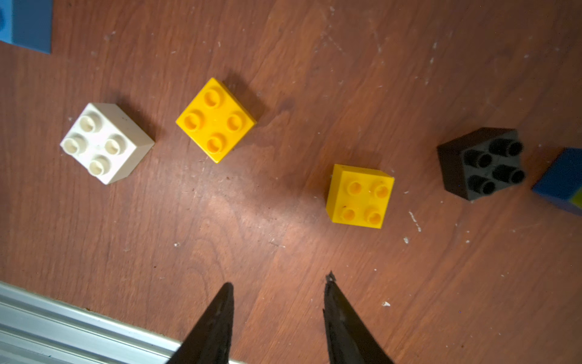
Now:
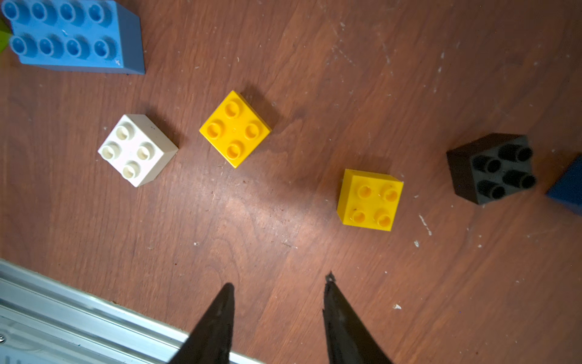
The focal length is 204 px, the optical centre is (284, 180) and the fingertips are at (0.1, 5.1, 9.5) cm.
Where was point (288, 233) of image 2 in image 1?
[275, 232]
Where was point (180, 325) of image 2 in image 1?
[161, 331]
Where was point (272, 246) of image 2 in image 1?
[259, 246]
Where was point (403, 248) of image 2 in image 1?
[392, 245]
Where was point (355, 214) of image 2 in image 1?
[345, 211]
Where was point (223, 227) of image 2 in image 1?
[206, 227]
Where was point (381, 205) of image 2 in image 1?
[372, 202]
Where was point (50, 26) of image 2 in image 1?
out of view
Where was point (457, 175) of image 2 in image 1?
[448, 170]
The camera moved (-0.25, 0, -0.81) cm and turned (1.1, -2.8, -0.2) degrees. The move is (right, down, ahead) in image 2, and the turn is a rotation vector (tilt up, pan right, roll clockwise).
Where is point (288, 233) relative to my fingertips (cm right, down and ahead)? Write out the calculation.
In image 1: (275, 232)
Lens distortion: small
Corrected for the turn = (275, 232) rotated by (-1.1, 2.8, 0.2) degrees = (285, 236)
Disparity in x = 285 - 288 = -3 px, too small to triangulate
Depth by eye: about 15.7 cm
Right of the camera: about 0.3 cm
Down from the camera: about 3.8 cm
From the fingertips = (right, down, depth) - fingertips = (0.3, 3.8, 15.7) - (0.1, 5.1, 9.5) = (0.2, -1.3, 6.2) cm
Between the fingers? no
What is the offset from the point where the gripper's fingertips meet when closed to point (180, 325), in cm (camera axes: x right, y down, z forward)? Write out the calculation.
In image 1: (161, 331)
Lens distortion: small
Corrected for the turn = (161, 331) rotated by (-1.1, 2.8, 0.2) degrees = (172, 332)
Disparity in x = 172 - 180 = -8 px, too small to triangulate
Depth by eye: about 18.3 cm
Right of the camera: about -9.3 cm
Down from the camera: about 12.2 cm
From the fingertips = (right, down, depth) - fingertips = (-9.3, 12.2, 18.3) - (0.1, 5.1, 9.5) = (-9.4, 7.1, 8.8) cm
Between the fingers? no
